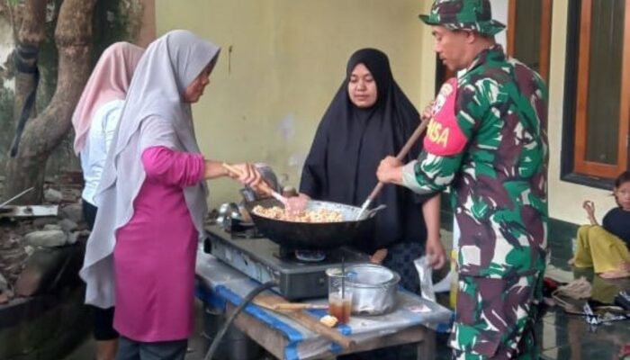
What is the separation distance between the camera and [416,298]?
2.46 meters

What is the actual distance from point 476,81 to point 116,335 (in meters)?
2.02

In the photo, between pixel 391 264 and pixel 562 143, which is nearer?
pixel 391 264

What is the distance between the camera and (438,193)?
7.89 feet

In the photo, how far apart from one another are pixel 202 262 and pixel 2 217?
1510 millimetres

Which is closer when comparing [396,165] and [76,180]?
[396,165]

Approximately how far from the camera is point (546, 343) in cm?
372

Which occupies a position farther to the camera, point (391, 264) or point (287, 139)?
point (287, 139)

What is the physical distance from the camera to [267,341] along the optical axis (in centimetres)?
231

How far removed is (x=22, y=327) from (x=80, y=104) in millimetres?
1128

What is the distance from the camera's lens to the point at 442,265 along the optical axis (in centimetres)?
287

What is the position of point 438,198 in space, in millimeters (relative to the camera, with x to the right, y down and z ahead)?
(445, 66, 2711)

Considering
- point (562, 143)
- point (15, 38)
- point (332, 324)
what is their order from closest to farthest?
point (332, 324), point (15, 38), point (562, 143)

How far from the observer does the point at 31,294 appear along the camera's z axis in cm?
368

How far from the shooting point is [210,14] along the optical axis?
5.25 meters

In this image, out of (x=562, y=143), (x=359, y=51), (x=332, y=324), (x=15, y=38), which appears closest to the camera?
(x=332, y=324)

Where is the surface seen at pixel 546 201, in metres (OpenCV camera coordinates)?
(0.67, 0.06, 2.19)

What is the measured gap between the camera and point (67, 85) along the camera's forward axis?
4.16 meters

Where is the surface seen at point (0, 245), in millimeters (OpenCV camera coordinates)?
(-1607, 333, 3848)

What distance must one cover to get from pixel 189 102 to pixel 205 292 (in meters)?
0.71

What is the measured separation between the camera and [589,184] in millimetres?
5035

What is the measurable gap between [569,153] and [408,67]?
1711 mm

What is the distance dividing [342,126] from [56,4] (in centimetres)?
200
